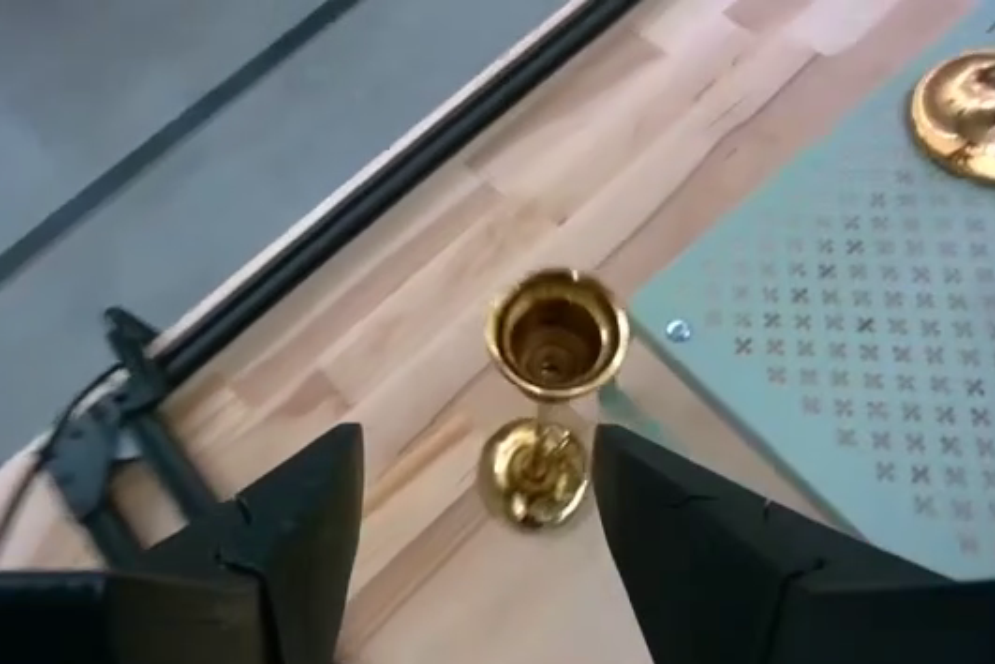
Input: Would the gripper still be short of the brass candlestick at 967,92 after advancing 40 centimetres in the direction it points?
Output: no
Input: need to line the fingers up with the brass candlestick at 967,92, which way, left or right?
Output: Right, that's it.
Input: Would the jaws have to travel up or down in the wrist-cam image to be aimed directly at the brass candlestick at 967,92?
Output: Head up to aim at the brass candlestick at 967,92.
